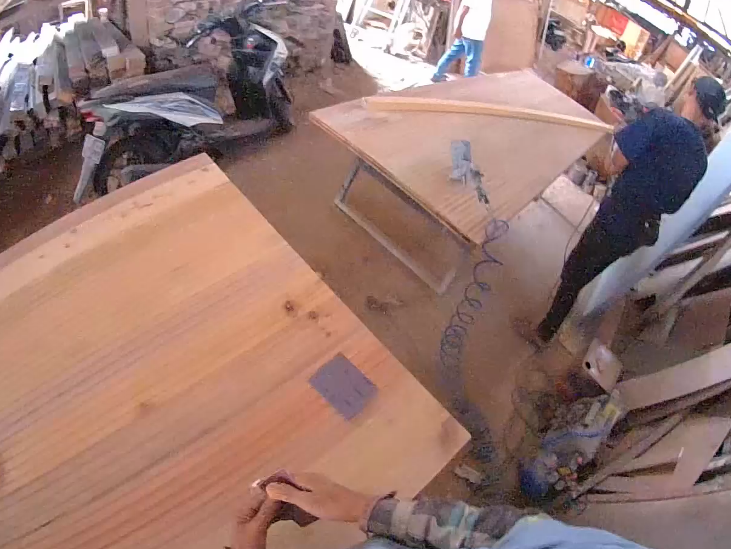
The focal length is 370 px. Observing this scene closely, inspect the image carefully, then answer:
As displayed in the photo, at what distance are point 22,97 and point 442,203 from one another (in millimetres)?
2551

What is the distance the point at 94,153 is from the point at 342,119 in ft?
3.89

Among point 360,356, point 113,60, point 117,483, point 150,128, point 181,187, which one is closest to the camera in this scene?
point 117,483

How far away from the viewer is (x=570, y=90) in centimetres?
321.8

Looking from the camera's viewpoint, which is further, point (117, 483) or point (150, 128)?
point (150, 128)

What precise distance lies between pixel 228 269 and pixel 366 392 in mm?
414

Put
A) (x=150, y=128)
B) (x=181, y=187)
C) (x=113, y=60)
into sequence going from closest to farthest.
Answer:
(x=181, y=187) → (x=150, y=128) → (x=113, y=60)

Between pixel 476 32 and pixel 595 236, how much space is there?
2705 millimetres

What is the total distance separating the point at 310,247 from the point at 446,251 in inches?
27.76

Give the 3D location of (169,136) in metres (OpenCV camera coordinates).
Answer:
(-1.047, -0.744, 1.716)

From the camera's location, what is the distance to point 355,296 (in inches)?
69.98

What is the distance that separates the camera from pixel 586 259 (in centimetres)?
161.1

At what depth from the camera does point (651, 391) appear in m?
1.24

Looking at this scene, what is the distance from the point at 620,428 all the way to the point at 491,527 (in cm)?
125.9

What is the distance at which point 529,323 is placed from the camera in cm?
173.5

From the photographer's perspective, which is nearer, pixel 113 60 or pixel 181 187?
pixel 181 187

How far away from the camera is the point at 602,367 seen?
145.0 cm

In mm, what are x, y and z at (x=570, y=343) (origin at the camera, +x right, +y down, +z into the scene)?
(1101, 371, 1759)

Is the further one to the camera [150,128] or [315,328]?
[150,128]

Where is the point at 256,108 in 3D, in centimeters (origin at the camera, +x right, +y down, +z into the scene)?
(-68.7, -106.1, 215.0)

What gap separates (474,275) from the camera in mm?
1813

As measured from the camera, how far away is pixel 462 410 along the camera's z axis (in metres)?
1.59

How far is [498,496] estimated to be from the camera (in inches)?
48.15
